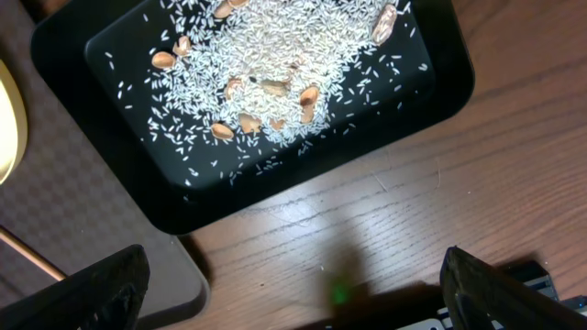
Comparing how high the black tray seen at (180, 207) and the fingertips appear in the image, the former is higher.
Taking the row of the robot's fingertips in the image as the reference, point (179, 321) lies below it.
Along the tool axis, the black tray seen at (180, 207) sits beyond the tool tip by 0.167 meters.
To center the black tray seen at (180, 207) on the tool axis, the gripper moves 0.106 meters to the left and 0.084 meters down.
